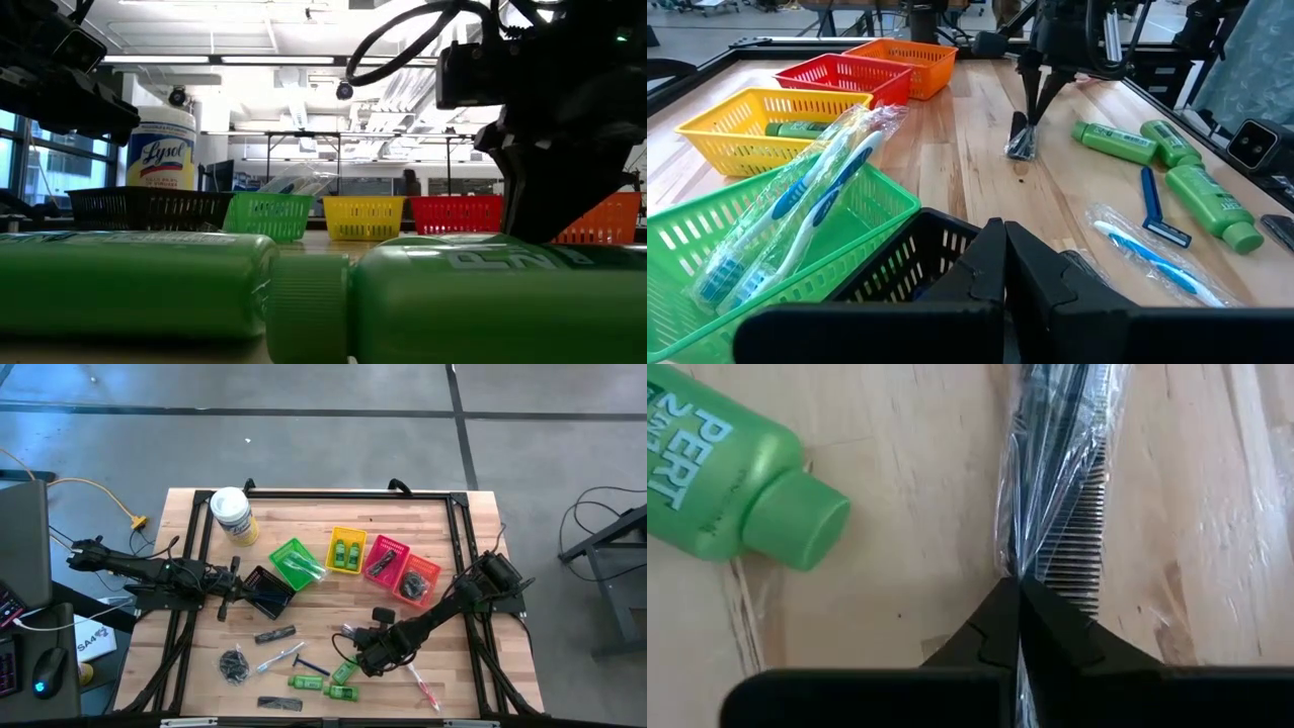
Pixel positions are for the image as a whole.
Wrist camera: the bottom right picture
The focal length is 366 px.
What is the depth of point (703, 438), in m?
0.076
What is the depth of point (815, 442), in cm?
10.3
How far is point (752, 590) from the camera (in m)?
0.101
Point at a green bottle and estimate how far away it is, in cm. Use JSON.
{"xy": [714, 471], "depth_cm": 7.7}
